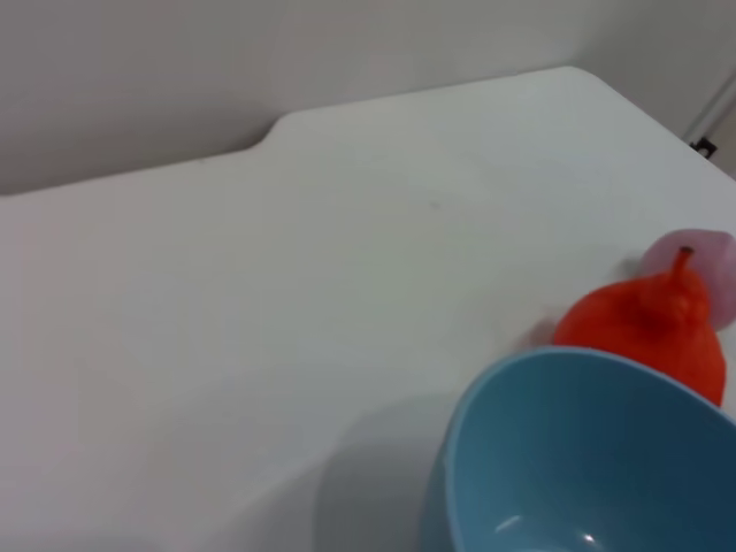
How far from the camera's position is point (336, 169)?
403 mm

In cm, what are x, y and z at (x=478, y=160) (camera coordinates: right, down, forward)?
(8.0, -8.0, 47.4)

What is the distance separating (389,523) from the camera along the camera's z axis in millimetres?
258

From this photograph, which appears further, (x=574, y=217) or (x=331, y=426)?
(x=574, y=217)

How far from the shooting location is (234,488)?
9.68 inches

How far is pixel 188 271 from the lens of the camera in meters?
0.307

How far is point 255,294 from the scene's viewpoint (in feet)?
1.024

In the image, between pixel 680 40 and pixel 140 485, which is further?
pixel 680 40

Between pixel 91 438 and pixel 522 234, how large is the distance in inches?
11.02

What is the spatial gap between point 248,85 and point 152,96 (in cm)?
6.0

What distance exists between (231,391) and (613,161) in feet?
1.301

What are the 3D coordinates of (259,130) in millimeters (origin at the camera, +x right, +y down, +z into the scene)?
(-60, -89, 420)

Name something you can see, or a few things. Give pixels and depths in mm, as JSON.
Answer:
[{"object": "orange", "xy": [650, 328], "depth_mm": 330}]

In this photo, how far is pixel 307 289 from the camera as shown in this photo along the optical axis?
12.88 inches

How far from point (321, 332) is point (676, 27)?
668 mm

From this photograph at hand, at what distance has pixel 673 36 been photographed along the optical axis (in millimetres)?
792

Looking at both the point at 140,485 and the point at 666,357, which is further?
the point at 666,357

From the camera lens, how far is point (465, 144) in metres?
0.482
